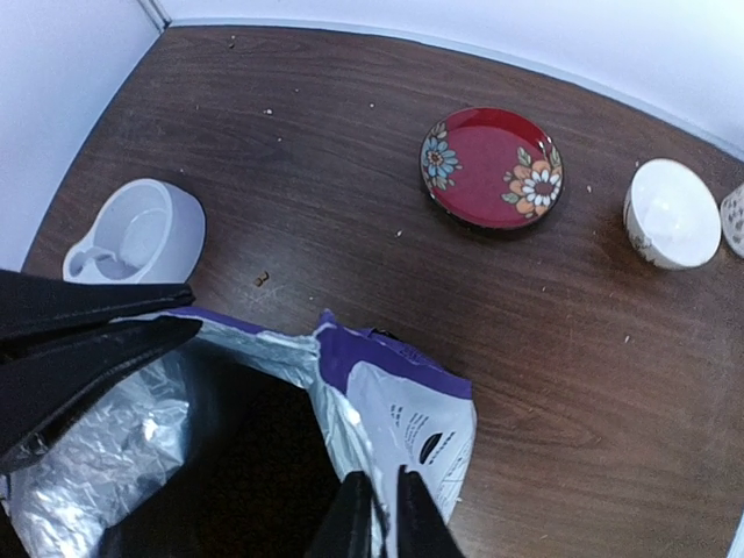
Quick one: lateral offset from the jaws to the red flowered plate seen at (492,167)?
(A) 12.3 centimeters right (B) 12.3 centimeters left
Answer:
A
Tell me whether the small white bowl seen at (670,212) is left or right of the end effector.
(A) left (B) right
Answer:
B
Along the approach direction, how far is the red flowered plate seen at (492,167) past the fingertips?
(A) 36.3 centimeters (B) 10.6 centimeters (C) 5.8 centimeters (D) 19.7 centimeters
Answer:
A
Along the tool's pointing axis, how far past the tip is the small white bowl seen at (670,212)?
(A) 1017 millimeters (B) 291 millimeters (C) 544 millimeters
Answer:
B
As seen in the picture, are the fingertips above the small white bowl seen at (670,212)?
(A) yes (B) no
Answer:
B
